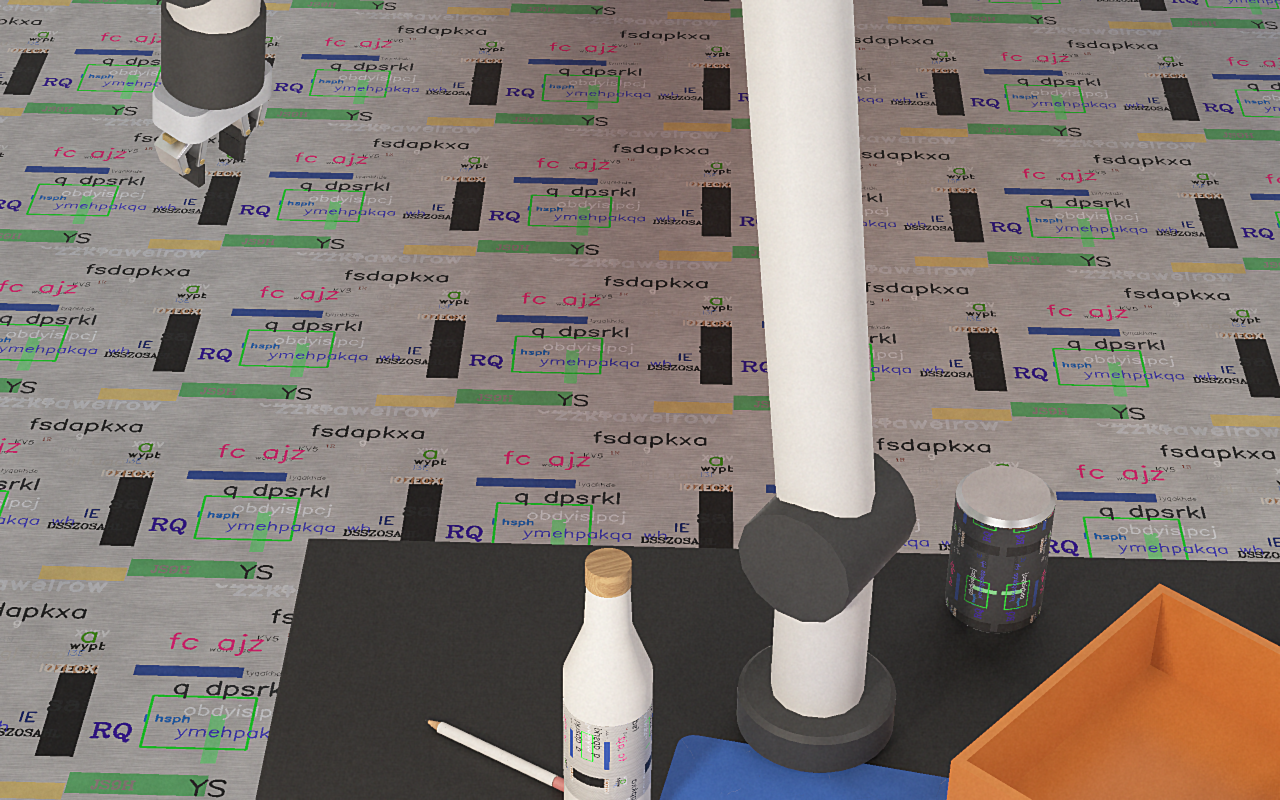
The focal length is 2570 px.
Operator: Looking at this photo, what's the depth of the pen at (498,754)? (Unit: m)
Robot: roughly 1.83 metres
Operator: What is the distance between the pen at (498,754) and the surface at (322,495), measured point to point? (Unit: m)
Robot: roughly 1.26 metres
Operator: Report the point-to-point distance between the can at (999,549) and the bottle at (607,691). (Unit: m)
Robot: roughly 0.37 metres
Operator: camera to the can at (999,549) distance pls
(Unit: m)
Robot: roughly 1.90 metres
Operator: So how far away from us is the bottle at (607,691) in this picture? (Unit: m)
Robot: roughly 1.68 metres
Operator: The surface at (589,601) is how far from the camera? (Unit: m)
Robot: roughly 1.66 metres
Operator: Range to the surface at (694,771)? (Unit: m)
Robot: roughly 1.83 metres
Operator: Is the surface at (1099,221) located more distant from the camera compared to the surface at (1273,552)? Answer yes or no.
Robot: yes
